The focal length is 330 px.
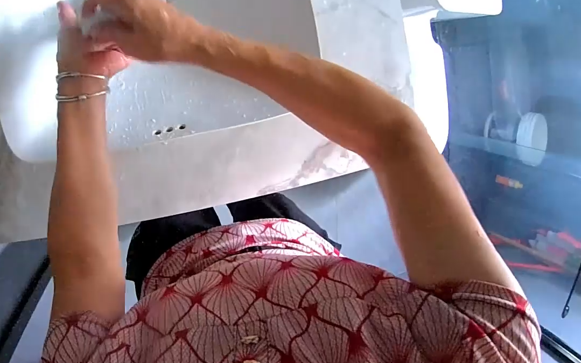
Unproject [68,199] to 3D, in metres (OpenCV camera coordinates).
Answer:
(-0.209, 0.022, 0.266)

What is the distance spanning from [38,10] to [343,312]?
515 mm

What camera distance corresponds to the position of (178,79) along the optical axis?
467 millimetres

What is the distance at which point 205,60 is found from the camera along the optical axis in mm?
264

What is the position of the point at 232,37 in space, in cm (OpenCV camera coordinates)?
(-4.6, -12.3, 26.3)

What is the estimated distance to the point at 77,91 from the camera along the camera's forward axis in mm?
271

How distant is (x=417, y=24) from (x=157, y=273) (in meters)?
1.259

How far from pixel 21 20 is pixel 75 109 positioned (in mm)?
220

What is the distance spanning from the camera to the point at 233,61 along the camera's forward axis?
0.265 meters

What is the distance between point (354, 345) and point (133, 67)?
491mm

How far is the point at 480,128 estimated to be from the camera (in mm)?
1862

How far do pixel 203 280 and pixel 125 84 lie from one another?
0.340 m

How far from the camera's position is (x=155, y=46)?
248 millimetres

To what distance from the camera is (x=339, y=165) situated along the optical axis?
19.43 inches

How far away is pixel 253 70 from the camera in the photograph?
0.273 m

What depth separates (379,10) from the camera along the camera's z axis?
0.475 meters

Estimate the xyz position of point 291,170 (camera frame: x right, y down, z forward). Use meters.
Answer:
(0.001, -0.015, 0.468)

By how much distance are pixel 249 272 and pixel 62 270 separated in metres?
0.180
